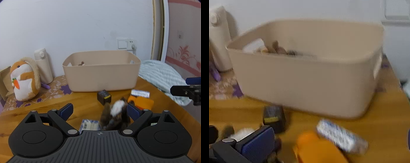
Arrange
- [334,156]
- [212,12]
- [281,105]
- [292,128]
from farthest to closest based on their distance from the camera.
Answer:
[212,12] > [281,105] > [292,128] > [334,156]

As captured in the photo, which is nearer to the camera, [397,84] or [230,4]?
[397,84]

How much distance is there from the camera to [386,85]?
17.63 inches

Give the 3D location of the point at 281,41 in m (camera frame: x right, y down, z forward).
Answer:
(-0.074, -0.103, 0.564)

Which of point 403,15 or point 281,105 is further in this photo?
point 403,15

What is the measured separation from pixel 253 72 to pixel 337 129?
18.9 centimetres

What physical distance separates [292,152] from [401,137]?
17.3 centimetres

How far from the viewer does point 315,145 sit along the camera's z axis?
0.279 meters

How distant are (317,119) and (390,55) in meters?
0.339

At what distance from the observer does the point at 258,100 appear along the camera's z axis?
45.6 cm

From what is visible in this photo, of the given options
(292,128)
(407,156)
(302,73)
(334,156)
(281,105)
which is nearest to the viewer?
(334,156)

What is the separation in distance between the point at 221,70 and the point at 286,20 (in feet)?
0.778

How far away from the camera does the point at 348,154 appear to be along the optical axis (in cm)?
30.5

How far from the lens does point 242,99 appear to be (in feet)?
1.533

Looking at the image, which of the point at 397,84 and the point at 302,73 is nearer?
the point at 302,73

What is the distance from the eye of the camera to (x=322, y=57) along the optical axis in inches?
21.33

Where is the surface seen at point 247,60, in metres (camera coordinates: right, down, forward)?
(-0.113, -0.036, 0.383)

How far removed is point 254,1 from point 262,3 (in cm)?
2.4

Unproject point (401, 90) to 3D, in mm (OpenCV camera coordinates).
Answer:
(188, 20, 424)

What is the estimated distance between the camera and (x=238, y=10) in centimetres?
57.2

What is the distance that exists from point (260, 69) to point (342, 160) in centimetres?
21.2

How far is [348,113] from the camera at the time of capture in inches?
14.03

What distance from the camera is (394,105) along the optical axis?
0.388 m
